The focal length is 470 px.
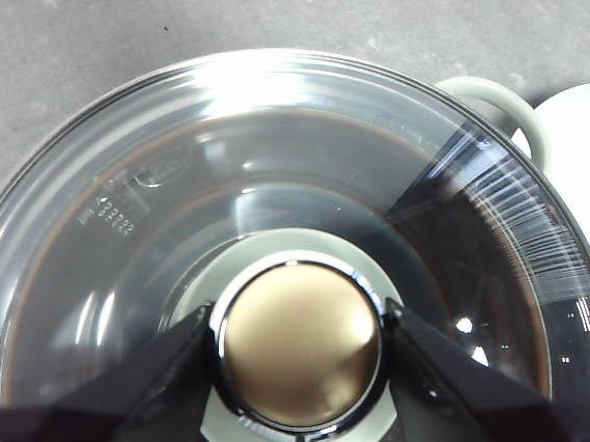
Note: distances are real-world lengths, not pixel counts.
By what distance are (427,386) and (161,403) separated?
5.5 cm

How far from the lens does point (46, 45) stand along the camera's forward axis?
34.8cm

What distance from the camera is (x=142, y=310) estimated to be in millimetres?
195

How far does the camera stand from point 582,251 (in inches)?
7.08

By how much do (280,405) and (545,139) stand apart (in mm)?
193

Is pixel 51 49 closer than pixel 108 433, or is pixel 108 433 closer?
pixel 108 433

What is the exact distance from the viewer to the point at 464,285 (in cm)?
20.6

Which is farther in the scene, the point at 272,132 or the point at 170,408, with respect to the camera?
the point at 272,132

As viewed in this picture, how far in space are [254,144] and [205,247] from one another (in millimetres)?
48

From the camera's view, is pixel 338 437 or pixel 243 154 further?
pixel 243 154

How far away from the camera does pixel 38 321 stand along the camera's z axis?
17.7 centimetres

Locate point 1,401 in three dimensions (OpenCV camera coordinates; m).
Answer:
(-0.104, 0.064, 0.168)

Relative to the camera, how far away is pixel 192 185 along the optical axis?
0.192 meters

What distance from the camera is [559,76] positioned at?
0.369m

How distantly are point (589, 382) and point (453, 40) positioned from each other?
0.282 meters

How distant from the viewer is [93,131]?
7.03 inches

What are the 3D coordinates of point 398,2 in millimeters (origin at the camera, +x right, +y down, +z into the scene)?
(83, -175, 378)

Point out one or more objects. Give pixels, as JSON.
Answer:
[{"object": "domed glass lid", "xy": [272, 178]}]
